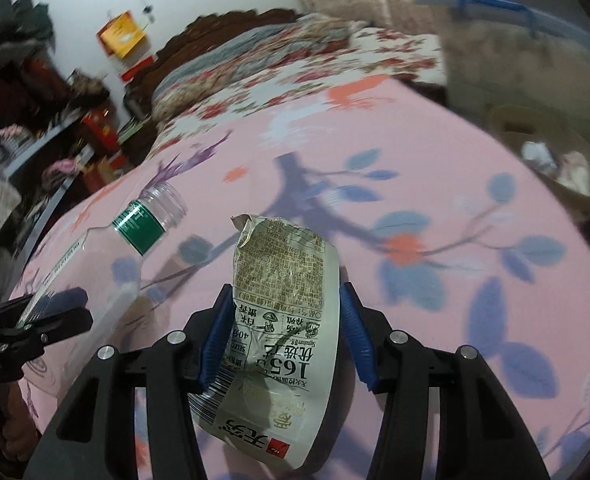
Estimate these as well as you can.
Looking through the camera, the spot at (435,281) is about 5.1 in away.
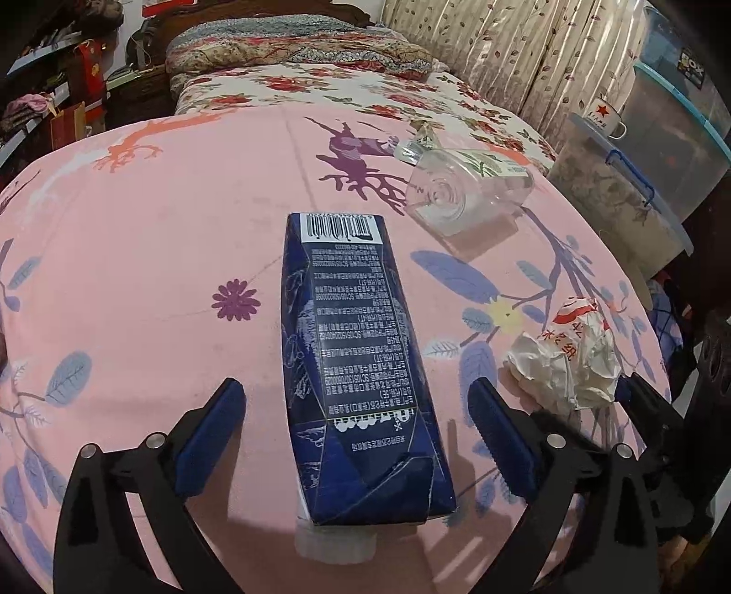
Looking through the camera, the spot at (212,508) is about 3.3 in away.
